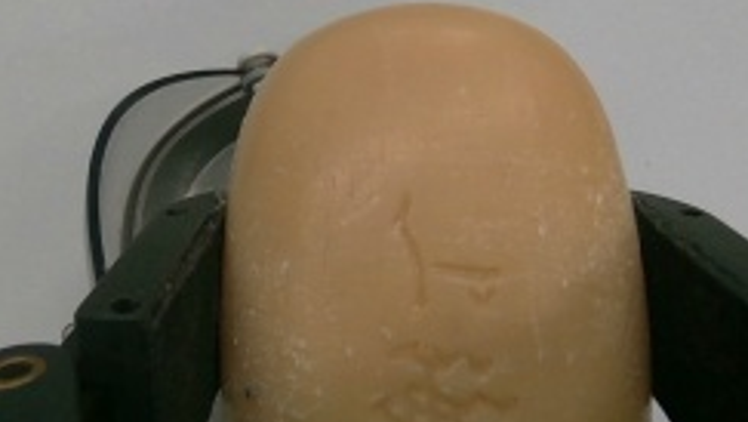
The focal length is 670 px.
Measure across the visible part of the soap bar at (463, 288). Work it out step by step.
Real size ≈ 5.0 cm
Edges: (226, 288), (641, 288)
Apparent size = 641 - 226 = 415 px
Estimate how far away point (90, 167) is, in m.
0.19
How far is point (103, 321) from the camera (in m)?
0.07
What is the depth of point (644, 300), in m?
0.08
